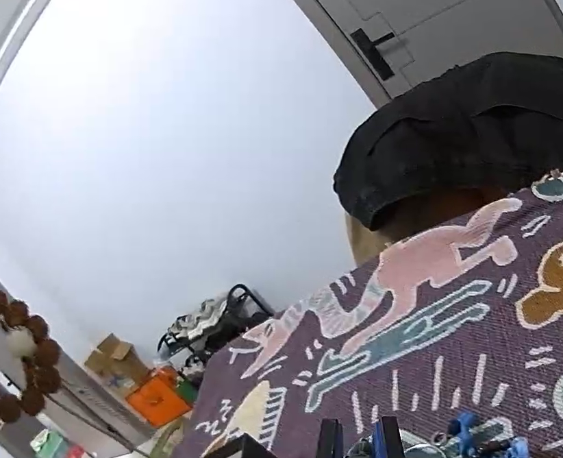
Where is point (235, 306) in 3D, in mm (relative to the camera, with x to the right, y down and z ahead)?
(-224, 370, 2026)

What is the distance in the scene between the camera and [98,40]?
177.6 centimetres

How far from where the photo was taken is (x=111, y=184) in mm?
2087

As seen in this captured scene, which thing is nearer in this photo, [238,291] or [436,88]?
[436,88]

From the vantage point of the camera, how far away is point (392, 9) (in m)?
1.458

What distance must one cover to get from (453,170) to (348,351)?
0.376m

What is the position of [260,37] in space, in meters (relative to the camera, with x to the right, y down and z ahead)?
(-0.113, -0.805, 1.641)

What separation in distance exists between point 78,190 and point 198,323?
1004 millimetres

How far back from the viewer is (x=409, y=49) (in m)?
1.512

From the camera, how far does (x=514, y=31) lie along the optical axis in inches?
53.66

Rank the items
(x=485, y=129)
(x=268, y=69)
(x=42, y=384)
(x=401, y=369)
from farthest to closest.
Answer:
1. (x=268, y=69)
2. (x=485, y=129)
3. (x=401, y=369)
4. (x=42, y=384)

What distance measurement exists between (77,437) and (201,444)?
3135mm

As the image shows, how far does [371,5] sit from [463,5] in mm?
351

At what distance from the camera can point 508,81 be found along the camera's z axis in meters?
0.586

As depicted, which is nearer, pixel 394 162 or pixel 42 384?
pixel 42 384

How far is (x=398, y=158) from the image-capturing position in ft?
2.264

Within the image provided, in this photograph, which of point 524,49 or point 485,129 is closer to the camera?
point 485,129

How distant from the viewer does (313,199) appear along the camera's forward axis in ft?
6.173

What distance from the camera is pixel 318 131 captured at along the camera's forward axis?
5.751ft

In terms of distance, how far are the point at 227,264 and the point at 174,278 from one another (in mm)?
340

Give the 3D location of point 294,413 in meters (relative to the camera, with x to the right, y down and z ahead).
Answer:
(0.011, 0.203, 0.438)

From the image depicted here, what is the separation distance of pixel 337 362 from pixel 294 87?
1.440 meters

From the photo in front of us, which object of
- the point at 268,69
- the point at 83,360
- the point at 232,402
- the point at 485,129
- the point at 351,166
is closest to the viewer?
the point at 232,402
